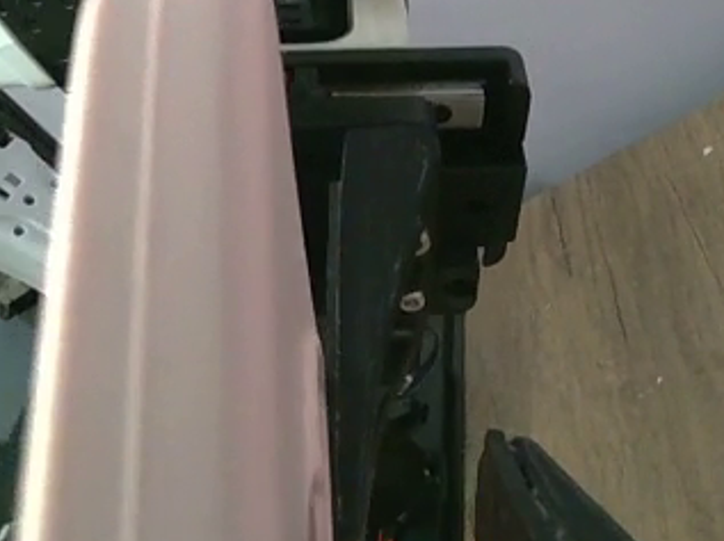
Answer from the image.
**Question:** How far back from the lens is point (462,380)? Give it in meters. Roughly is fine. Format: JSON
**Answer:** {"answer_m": 0.64}

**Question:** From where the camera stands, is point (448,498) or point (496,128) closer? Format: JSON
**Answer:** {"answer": "point (496,128)"}

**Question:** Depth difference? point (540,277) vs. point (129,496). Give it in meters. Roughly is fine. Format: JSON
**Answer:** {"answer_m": 0.60}

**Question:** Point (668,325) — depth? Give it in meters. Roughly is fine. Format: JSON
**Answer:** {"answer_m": 0.54}

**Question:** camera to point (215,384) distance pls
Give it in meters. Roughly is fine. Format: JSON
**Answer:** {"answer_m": 0.06}

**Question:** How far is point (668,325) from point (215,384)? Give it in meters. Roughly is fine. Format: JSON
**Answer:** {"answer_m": 0.52}

